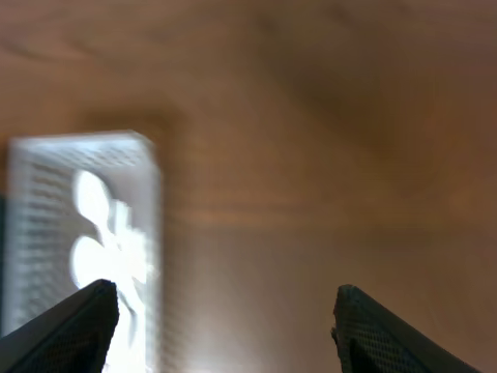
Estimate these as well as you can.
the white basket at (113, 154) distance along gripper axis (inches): 10.3
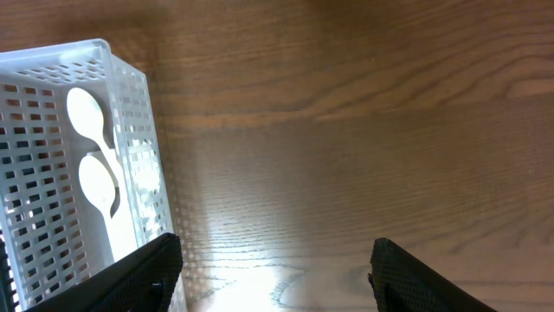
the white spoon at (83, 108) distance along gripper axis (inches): 9.2
